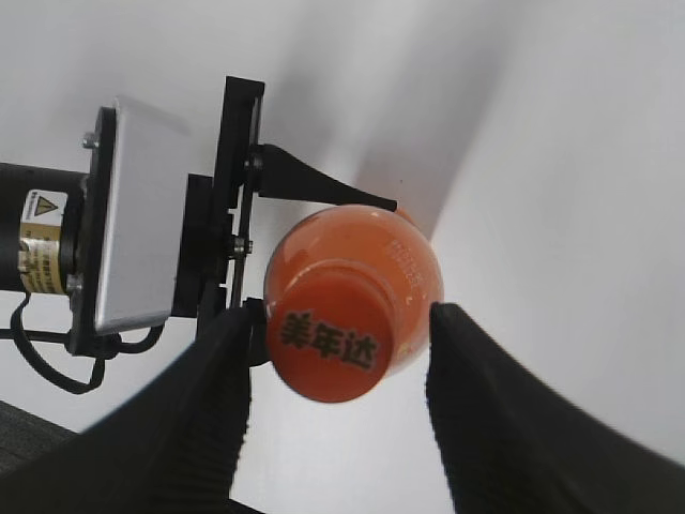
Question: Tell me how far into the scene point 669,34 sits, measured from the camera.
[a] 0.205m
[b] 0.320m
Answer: b

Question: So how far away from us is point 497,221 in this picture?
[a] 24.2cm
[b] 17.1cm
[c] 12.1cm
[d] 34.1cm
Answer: d

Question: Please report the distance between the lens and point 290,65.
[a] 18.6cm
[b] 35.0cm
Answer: b

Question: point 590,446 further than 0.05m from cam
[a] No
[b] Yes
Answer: b

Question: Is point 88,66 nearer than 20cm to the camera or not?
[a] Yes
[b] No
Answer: b

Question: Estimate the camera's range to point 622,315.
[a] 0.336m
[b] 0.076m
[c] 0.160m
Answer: a

